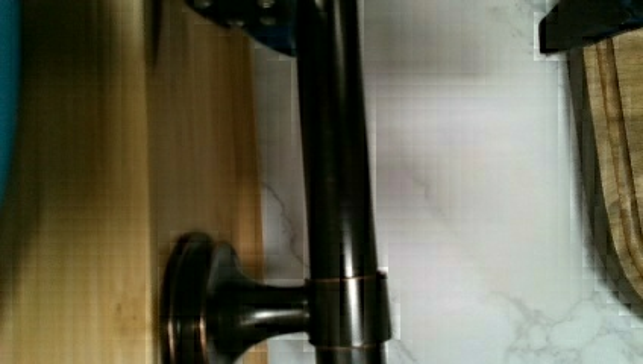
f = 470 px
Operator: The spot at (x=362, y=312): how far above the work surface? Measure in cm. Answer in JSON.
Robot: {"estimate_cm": 9.4}
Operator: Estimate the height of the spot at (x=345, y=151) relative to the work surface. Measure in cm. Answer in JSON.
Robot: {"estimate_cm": 9.2}
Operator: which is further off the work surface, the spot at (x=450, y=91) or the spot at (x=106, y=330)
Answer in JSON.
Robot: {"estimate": "spot at (x=106, y=330)"}
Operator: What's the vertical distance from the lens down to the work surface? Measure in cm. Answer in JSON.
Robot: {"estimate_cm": 23.1}
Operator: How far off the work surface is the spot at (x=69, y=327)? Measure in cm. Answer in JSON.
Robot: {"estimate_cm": 13.3}
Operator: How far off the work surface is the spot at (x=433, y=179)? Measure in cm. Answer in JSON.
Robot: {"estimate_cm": 0.0}
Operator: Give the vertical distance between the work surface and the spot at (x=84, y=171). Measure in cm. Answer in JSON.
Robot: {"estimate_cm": 13.2}
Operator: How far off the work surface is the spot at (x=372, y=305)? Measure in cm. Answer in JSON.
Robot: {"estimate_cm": 9.2}
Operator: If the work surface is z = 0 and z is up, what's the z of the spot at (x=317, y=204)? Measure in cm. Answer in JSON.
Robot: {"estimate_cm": 9.0}
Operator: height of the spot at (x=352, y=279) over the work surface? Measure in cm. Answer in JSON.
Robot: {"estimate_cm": 9.4}
